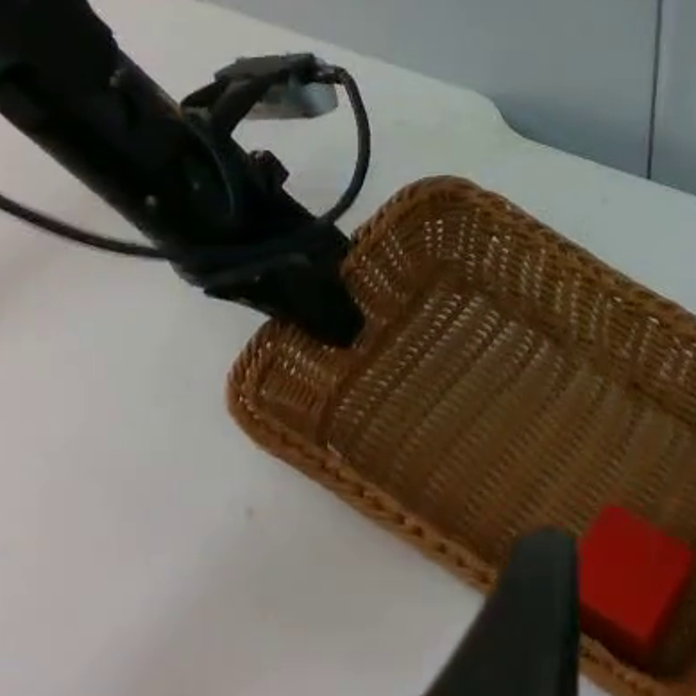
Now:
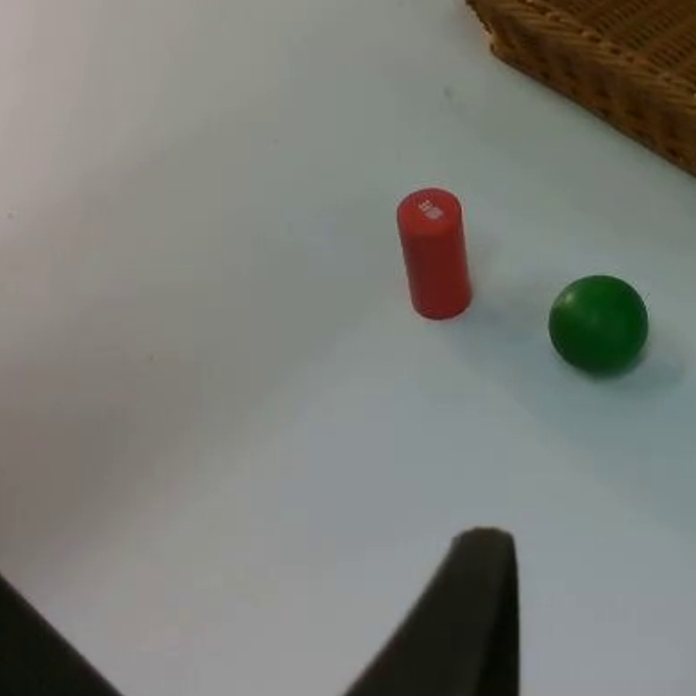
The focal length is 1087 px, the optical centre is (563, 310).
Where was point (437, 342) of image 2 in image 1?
out of view
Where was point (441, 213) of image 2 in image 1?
out of view
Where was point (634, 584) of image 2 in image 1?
out of view
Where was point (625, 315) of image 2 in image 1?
out of view
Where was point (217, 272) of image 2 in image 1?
out of view
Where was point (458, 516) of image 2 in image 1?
out of view
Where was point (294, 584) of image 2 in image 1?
out of view
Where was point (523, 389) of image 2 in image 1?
out of view
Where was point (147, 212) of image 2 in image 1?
out of view
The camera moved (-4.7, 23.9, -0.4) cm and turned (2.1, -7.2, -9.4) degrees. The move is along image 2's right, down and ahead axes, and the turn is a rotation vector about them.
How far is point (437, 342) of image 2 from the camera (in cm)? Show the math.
Match in image 1: out of view, so can't triangulate
Estimated depth ≈ 50.7 cm
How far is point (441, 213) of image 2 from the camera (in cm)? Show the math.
Match in image 1: out of view, so can't triangulate
Estimated depth ≈ 47.8 cm
